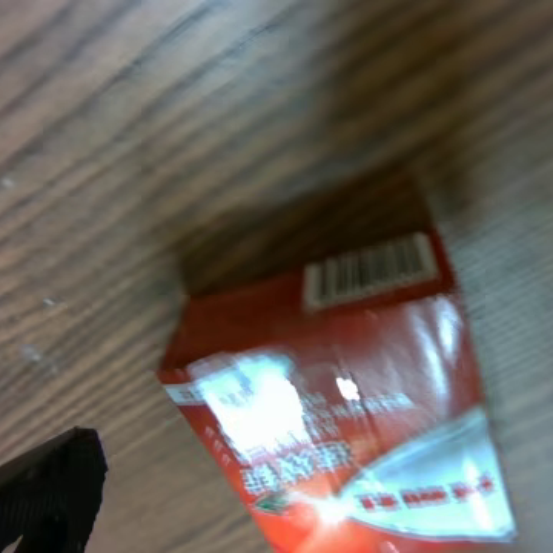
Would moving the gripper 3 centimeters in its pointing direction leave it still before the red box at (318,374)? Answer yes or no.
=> no
